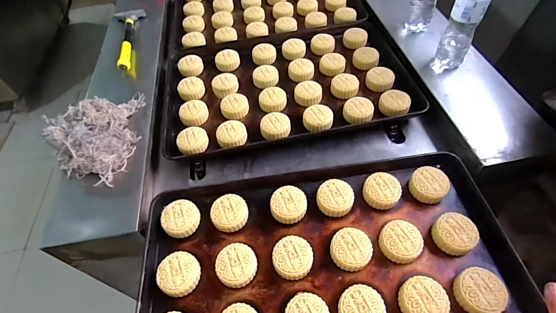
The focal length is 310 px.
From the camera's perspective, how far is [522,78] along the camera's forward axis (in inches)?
48.34

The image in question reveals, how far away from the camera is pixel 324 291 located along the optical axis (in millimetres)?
495

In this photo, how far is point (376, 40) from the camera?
0.833 m

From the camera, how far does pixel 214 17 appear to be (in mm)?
981

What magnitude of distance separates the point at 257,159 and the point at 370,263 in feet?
1.039

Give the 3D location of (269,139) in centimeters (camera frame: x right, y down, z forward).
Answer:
(-1.8, -3.8, 67.9)

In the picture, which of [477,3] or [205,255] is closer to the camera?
[205,255]

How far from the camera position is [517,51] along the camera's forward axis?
48.58 inches

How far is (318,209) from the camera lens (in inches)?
22.66

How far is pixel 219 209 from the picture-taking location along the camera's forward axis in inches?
22.17

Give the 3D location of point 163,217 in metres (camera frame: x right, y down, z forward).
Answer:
(-0.208, 0.111, 0.563)

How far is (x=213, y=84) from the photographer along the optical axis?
795mm

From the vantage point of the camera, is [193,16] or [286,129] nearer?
[286,129]

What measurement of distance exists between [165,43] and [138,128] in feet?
1.335

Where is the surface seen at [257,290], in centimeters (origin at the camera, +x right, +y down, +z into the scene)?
(-3.3, 21.9, 50.5)

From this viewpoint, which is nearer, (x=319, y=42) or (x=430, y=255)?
(x=430, y=255)

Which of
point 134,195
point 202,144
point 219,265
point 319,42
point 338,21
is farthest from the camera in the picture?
point 338,21

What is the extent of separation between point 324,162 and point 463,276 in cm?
32.9

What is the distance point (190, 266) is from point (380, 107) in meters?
0.517

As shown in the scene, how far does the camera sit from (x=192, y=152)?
26.29 inches

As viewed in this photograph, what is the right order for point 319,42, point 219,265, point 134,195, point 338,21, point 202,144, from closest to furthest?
point 219,265, point 134,195, point 202,144, point 319,42, point 338,21

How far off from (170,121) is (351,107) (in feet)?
1.380

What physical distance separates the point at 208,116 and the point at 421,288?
570 mm
